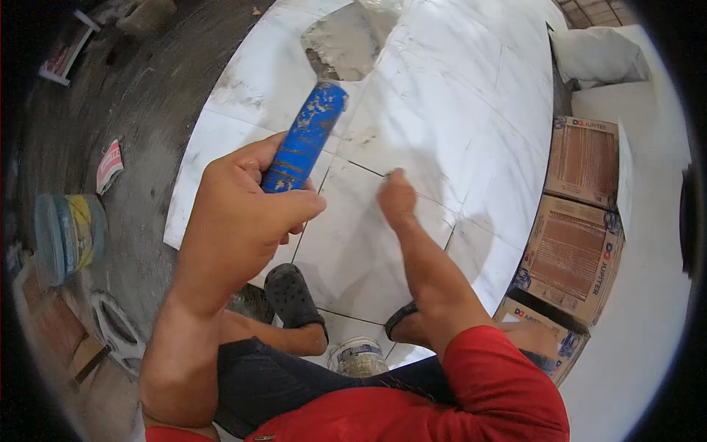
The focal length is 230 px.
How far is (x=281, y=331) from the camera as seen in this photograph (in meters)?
0.389

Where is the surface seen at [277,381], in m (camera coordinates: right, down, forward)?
(-0.100, 0.214, 0.240)

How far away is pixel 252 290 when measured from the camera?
60.0 centimetres

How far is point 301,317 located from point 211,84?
0.699m

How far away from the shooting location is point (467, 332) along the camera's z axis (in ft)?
0.724

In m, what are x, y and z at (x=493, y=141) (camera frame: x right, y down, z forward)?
(0.473, -0.268, 0.618)

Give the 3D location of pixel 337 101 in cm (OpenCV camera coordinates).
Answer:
(-1.1, -9.4, 16.0)

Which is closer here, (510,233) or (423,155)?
(423,155)

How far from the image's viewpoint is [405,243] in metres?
0.403

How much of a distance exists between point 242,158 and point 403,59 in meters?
0.622

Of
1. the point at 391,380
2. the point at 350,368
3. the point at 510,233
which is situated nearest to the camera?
the point at 391,380

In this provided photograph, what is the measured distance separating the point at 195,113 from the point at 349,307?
724mm

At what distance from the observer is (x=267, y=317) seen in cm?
62.4

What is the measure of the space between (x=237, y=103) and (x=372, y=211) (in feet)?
1.519

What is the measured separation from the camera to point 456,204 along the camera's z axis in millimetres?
622

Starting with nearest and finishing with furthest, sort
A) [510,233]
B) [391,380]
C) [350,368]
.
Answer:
[391,380], [350,368], [510,233]

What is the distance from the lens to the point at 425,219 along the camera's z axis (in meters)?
0.616

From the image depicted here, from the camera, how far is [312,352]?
47.6 cm

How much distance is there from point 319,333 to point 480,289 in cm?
56.5

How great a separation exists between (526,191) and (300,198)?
89.0 centimetres

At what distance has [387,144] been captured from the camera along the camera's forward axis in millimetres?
567
